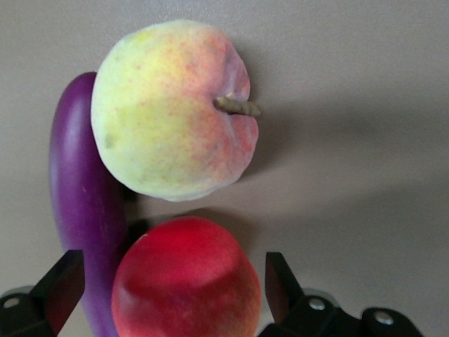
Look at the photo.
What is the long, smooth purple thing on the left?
An eggplant
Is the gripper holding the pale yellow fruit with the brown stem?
No, the pale yellow fruit is lying beyond the gripper's jaws.
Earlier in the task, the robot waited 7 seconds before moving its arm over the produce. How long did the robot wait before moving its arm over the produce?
7 seconds
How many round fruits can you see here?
There are two round fruits.
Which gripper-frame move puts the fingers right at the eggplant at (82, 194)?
Should be 0.050 metres to the left, 0.034 metres up and 0.004 metres forward.
